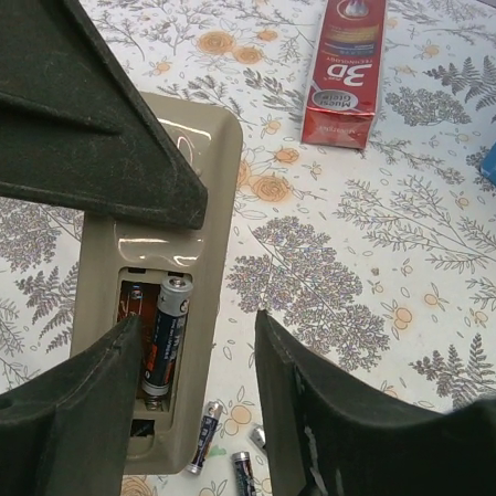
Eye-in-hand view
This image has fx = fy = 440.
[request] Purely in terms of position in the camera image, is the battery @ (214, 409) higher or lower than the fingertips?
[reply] lower
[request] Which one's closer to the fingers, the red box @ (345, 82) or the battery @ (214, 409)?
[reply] battery
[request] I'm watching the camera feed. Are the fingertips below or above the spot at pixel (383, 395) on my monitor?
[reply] above
